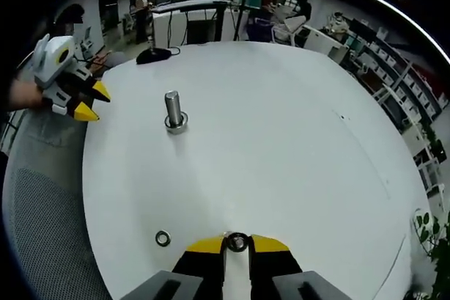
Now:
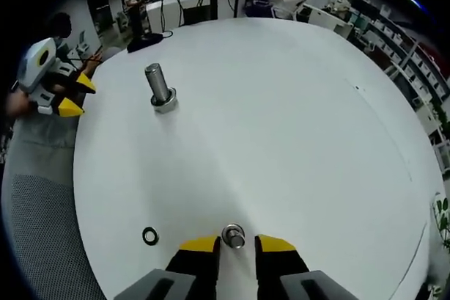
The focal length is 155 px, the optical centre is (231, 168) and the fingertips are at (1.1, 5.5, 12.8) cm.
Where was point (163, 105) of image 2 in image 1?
[176, 128]
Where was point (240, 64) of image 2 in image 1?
[241, 93]
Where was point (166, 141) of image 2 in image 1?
[177, 160]
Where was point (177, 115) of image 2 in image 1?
[188, 136]
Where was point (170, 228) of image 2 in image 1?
[180, 231]
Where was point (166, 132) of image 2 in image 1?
[176, 152]
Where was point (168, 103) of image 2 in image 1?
[181, 127]
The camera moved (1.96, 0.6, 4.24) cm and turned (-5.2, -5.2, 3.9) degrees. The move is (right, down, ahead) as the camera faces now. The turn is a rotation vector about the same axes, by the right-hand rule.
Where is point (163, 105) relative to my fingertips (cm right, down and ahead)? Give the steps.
In image 1: (176, 128)
Lens distortion: too large to triangulate
Depth by eye ≈ 17.5 cm
Right of the camera ≈ -8.7 cm
Down from the camera ≈ -8.1 cm
Offset = (right, down, depth) - fingertips = (-8.7, -8.1, 17.5) - (1.1, 5.5, 12.8) = (-9.8, -13.6, 4.7) cm
If I closed now, would that point be between the fingertips? no
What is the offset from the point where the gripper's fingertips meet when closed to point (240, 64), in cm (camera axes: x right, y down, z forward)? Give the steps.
In image 1: (241, 93)
Lens distortion: significant, but it mostly cancels in the depth
With the camera's turn undone = (241, 93) rotated by (5.2, 5.2, -3.9) degrees = (250, 73)
Parallax in x = 250 - 240 = 10 px
Pixels from centre = 250 - 231 = 19 px
Depth = (focal length · move right - pixels from centre · move ahead) / parallax = (155 · 1.96 - 19 · 4.24) / 10 = (303.8 - 80.56) / 10 = 223.24 / 10 = 22.3 cm
Right of the camera ≈ 1.5 cm
Down from the camera ≈ -17.9 cm
Offset = (right, down, depth) - fingertips = (1.5, -17.9, 22.3) - (1.1, 5.5, 12.8) = (0.4, -23.4, 9.5) cm
If I closed now, would that point be between the fingertips? no
